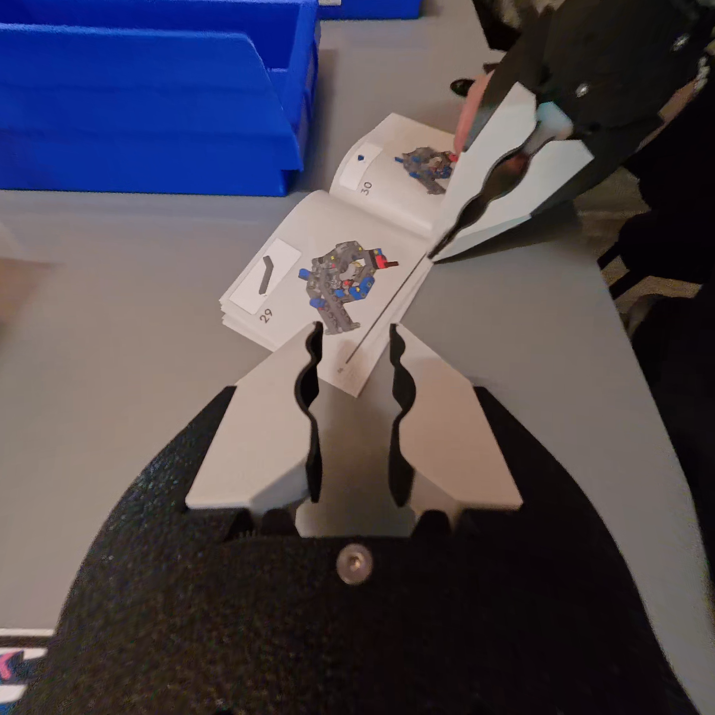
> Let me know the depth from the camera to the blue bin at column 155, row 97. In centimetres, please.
Its depth is about 18 cm.
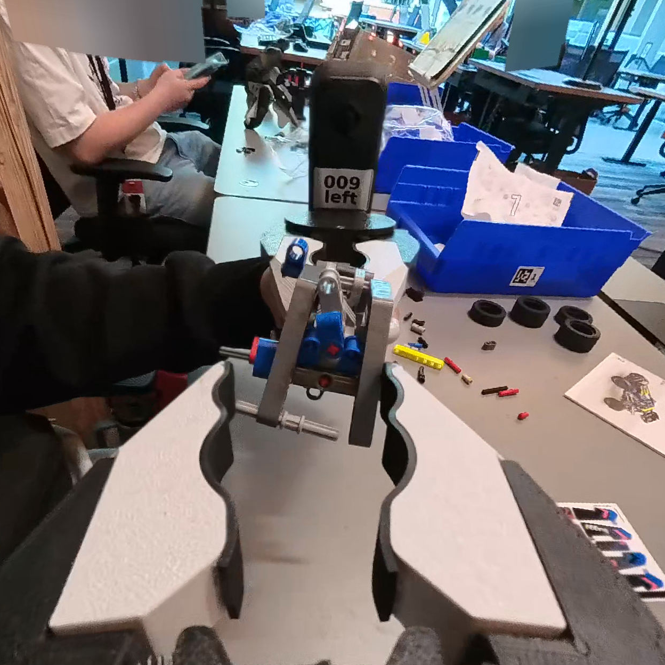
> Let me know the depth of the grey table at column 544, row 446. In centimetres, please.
Its depth is about 39 cm.
